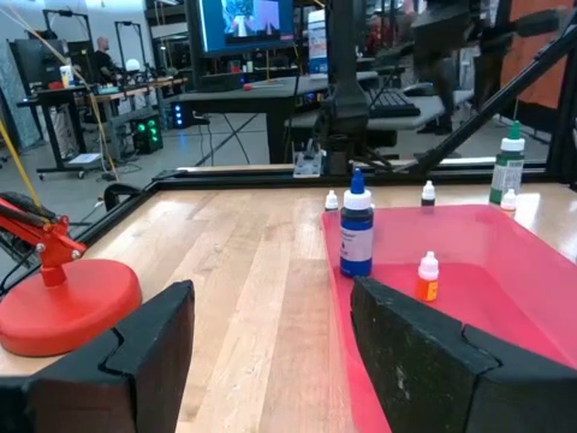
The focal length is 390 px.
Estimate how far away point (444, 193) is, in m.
0.650
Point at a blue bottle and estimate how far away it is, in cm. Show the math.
Pixel: (357, 226)
Edges: (340, 222), (373, 223)
Span in the image = √((373 − 340)² + (223 − 222)²) = 33 px
Physical span ≈ 3.3 cm
Distance from the camera = focal length × physical span / span in the image = 390 × 3.3 / 33 = 39.0 cm
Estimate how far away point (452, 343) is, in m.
0.066
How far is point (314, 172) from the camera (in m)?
0.755
